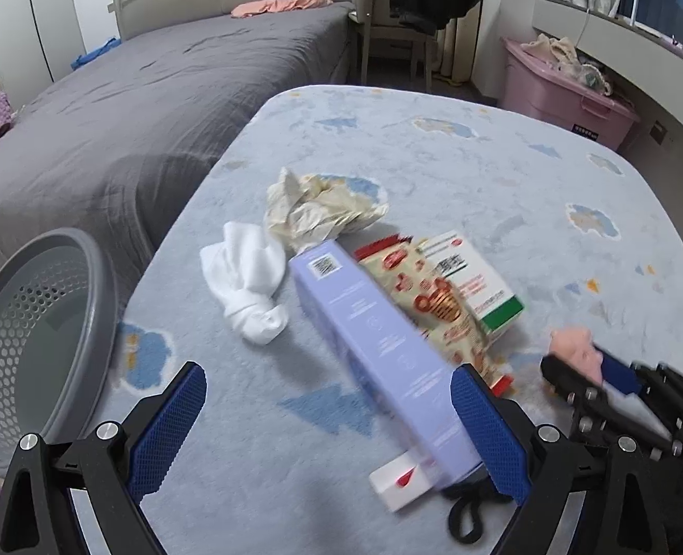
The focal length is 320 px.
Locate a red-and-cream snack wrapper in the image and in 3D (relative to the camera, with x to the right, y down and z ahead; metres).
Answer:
(427, 299), at (0.051, 0.013, 0.186)

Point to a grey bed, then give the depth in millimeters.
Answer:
(147, 112), 368 millimeters

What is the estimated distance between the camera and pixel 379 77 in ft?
5.105

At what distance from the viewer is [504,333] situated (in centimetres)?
20.6

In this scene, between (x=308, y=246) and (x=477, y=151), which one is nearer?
(x=308, y=246)

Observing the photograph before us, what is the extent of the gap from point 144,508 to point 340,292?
0.605ft

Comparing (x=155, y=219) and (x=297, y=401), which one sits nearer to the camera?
(x=297, y=401)

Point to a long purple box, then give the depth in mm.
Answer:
(375,345), 147 mm

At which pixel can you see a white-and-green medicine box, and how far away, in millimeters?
[478,283], 197 millimeters

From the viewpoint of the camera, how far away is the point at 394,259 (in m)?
0.198

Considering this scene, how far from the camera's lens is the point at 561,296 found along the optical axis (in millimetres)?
223

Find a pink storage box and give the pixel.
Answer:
(567, 91)

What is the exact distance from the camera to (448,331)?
0.585 ft

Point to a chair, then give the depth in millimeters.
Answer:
(395, 35), 1145 millimeters

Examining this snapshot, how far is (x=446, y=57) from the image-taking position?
1.526 meters

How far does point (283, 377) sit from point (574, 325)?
22.7 cm

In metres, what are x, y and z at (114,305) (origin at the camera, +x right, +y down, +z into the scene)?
(-0.179, 0.022, 0.205)

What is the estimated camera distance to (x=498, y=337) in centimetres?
18.5

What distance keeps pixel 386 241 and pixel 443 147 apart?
217 millimetres

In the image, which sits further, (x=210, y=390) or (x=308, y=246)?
(x=308, y=246)

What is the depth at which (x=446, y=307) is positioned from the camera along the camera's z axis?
180 millimetres

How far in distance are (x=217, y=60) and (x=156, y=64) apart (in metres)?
0.377

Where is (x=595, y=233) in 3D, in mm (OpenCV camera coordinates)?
(287, -50, 272)
